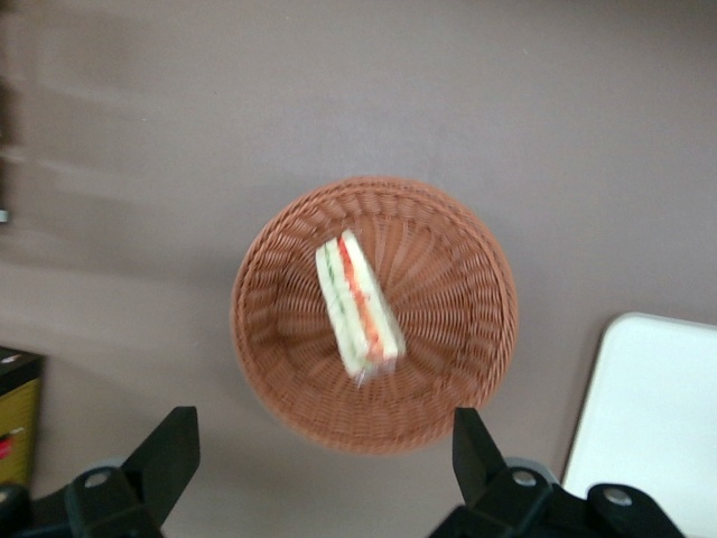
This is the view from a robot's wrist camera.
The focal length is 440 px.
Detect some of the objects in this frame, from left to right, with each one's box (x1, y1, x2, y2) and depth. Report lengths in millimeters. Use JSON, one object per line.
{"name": "brown wicker basket", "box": [231, 177, 518, 454], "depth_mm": 476}
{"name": "wrapped sandwich", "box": [316, 231, 406, 384], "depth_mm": 377}
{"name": "white tray", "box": [564, 314, 717, 538], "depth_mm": 516}

